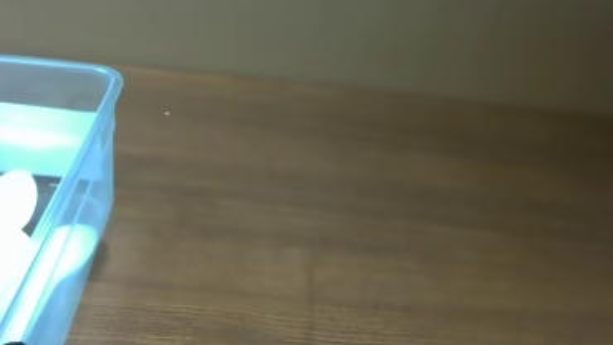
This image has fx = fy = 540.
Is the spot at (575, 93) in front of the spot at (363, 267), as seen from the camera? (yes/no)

No.

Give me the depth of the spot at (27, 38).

58.5 centimeters.

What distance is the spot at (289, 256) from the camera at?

37.9 centimeters.

